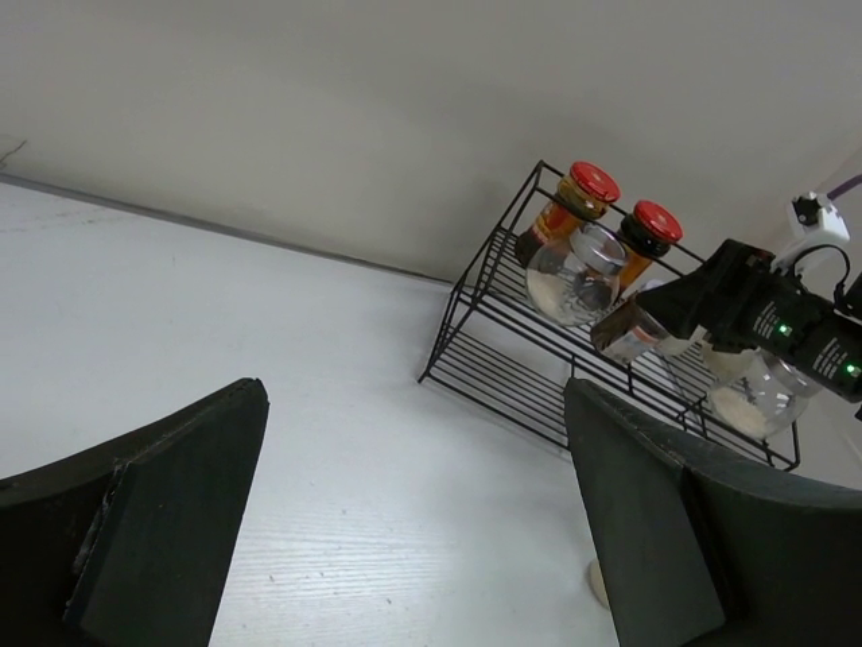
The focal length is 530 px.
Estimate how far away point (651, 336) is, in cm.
57.5
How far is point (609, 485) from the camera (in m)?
0.11
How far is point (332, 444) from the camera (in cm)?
54.8
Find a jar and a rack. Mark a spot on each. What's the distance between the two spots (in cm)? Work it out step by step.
Jar: pixel (587, 189), depth ≈ 58.3 cm
Rack: pixel (499, 353), depth ≈ 76.0 cm
Difference across the image ≈ 20.5 cm
Depth difference = 76.0 - 58.3 = 17.7 cm
Straight-line distance = √(difference across the image² + depth difference²) = √(20.5² + 17.7²) = 27.1 cm
